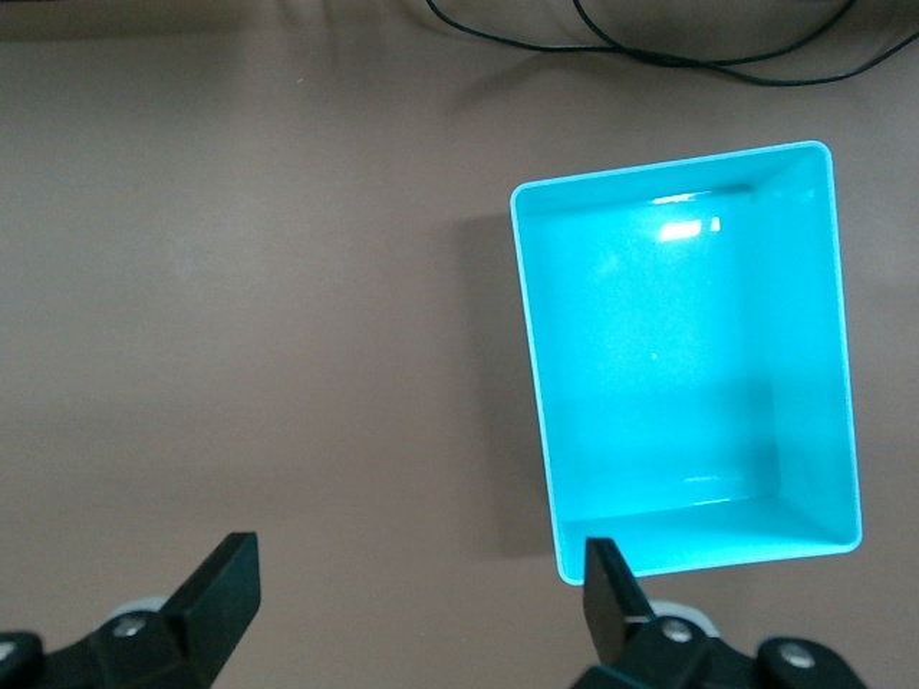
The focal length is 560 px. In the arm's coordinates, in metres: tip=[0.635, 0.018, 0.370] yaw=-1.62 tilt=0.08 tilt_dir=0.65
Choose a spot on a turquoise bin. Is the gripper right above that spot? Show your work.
Turquoise bin: pixel (681, 280)
Where the gripper would land: (467, 386)
Gap right in the picture ≈ 0.202 m
Gap up in the picture ≈ 0.097 m
Picture right, in the arm's axes = (cos(yaw), sin(yaw)) = (cos(-1.62), sin(-1.62)) = (-0.049, -0.999)
Picture up, in the arm's axes = (-sin(yaw), cos(yaw)) = (0.999, -0.049)
Move = gap right · picture right + gap up · picture up = 0.202 · (-0.049, -0.999) + 0.097 · (0.999, -0.049) = (0.087, -0.207) m
New position = tip + move = (0.635, 0.018) + (0.087, -0.207) = (0.722, -0.189) m
Length of the move = √(0.087² + (-0.207)²) = 0.225 m
Lined up (within 0.02 m)? 0.225 ≥ 0.02, so no
